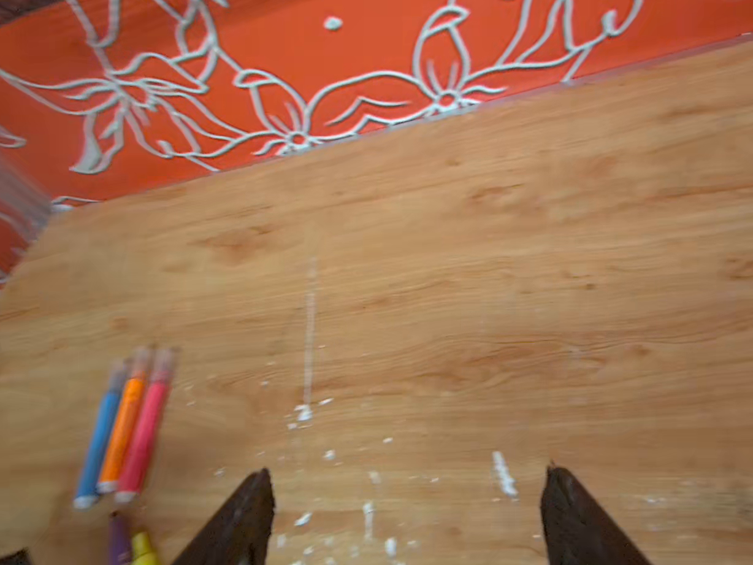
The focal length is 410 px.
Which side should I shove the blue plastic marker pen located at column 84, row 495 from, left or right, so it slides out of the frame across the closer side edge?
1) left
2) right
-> 2) right
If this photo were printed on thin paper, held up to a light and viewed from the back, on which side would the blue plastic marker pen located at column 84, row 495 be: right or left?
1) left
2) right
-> 2) right
